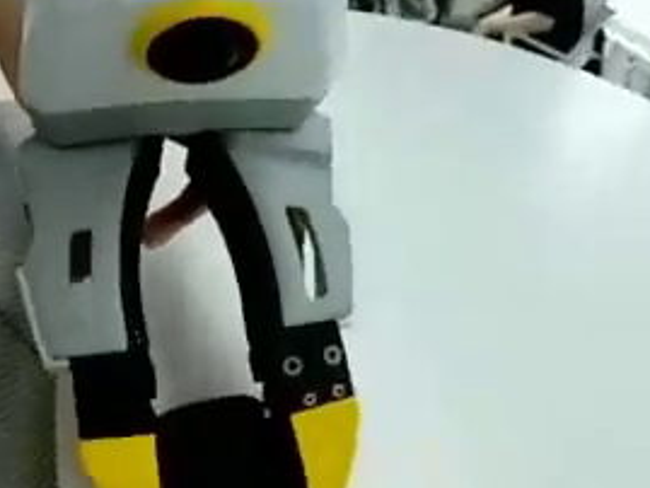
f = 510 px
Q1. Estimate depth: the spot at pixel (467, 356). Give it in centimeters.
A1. 22.0 centimeters.

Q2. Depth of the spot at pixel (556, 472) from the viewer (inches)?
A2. 7.1 inches.

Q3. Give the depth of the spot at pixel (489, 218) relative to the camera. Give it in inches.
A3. 12.7 inches.

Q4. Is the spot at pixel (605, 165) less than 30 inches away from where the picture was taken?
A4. Yep.

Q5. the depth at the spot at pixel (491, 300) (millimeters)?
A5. 256 millimeters.

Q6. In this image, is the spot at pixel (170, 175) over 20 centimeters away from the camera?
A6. Yep.

